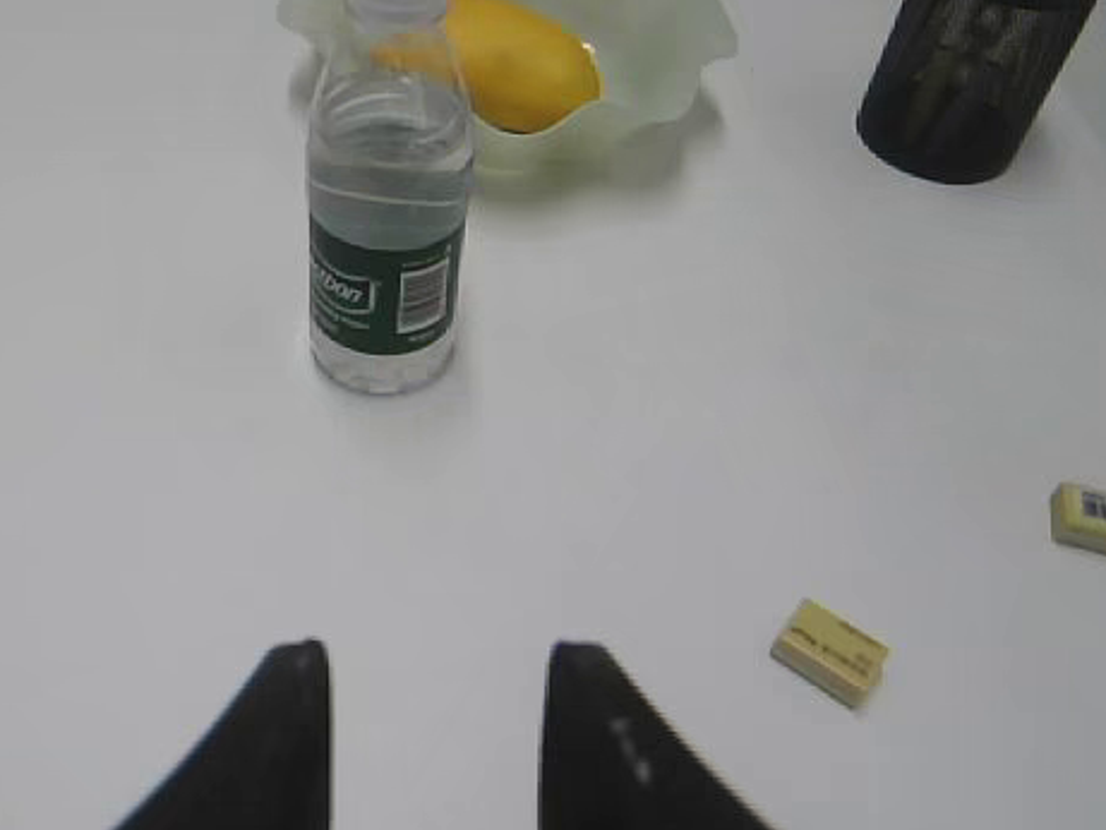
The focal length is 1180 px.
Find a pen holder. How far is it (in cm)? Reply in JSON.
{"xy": [970, 53], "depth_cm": 54.3}
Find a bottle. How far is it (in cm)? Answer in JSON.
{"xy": [389, 190], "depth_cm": 39.5}
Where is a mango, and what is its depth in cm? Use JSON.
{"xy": [517, 53], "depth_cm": 55.4}
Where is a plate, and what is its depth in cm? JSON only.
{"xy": [677, 25], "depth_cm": 60.7}
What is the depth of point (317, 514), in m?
0.429
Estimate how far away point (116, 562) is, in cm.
41.0
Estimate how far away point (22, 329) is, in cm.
48.3
